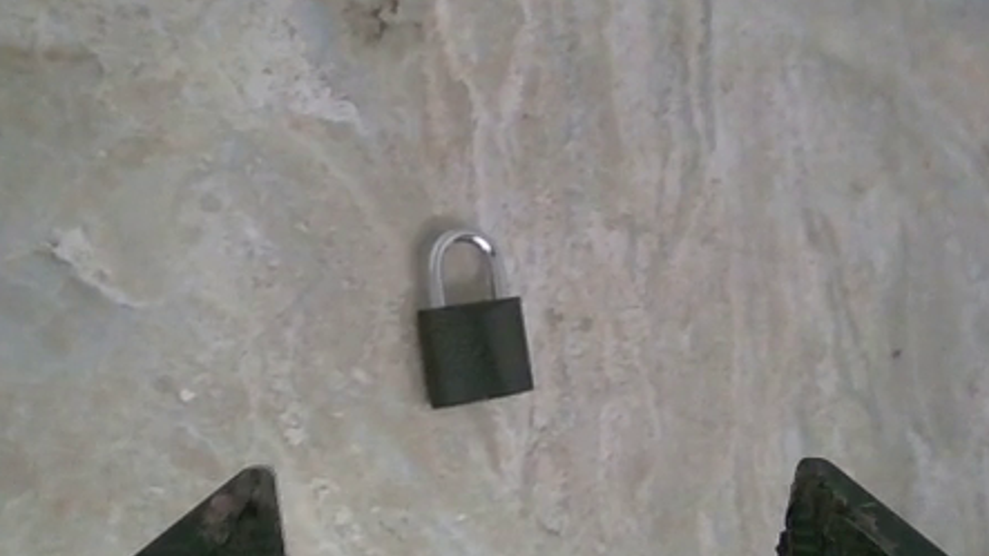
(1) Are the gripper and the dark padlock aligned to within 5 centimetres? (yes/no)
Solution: No
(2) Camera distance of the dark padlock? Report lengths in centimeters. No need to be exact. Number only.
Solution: 25
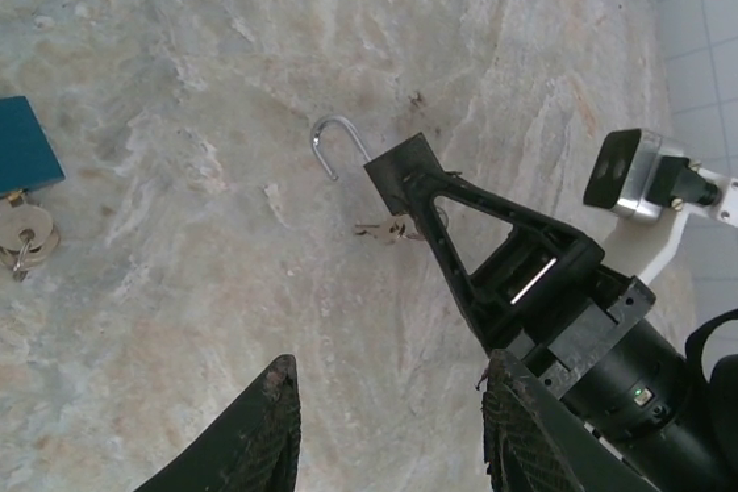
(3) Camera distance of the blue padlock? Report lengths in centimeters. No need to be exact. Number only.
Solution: 19
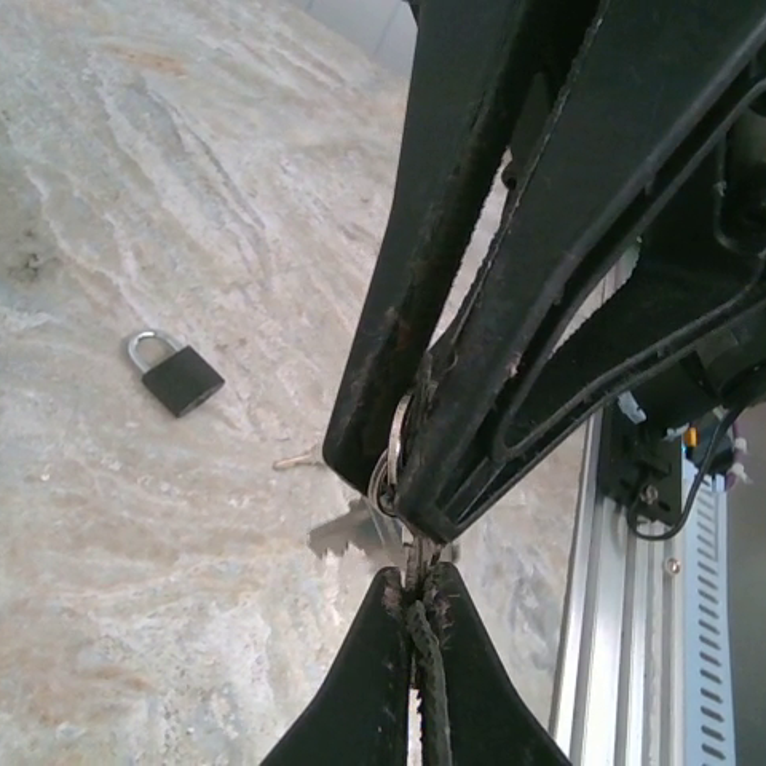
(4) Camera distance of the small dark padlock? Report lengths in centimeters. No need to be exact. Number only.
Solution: 33
